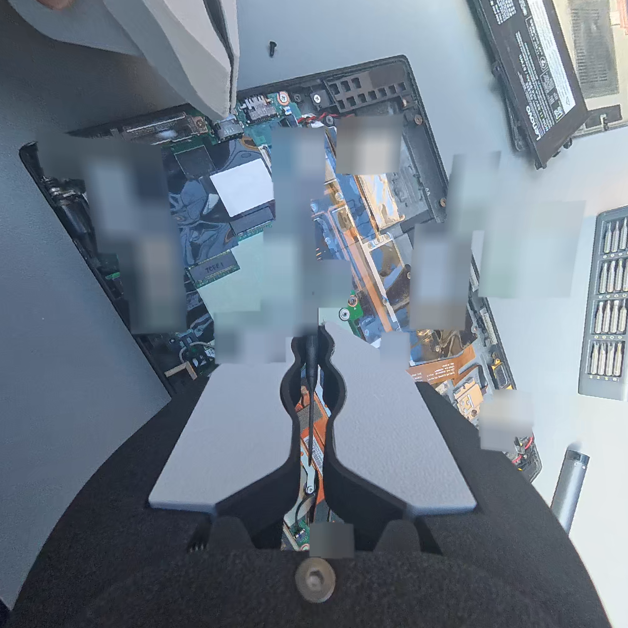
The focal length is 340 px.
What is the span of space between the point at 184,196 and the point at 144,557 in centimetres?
14.5

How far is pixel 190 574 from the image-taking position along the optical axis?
46 millimetres

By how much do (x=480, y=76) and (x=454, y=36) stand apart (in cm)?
3.2

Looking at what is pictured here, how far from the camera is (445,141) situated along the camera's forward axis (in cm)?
24.4

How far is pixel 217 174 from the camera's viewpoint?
0.17m

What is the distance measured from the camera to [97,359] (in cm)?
14.9

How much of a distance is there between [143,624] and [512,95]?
1.101 ft

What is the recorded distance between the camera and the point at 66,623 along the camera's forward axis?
43 millimetres

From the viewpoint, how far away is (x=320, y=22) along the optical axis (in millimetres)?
207

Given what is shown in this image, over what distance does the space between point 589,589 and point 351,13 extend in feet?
0.90

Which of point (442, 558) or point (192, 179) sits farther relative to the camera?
point (192, 179)

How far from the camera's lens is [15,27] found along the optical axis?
147 millimetres

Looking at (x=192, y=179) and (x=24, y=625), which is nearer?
(x=24, y=625)

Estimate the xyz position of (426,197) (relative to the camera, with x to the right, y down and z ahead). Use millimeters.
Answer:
(74, -73, 227)

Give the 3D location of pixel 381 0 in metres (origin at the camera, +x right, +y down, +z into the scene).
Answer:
(0.042, -0.188, 0.226)

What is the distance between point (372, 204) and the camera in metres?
0.21

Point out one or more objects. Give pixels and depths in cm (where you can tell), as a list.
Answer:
- opened laptop (412, 128)
- black battery pack (521, 47): 26.2 cm
- pale table (369, 12): 22.2 cm
- flat grey panel (15, 336): 13.8 cm
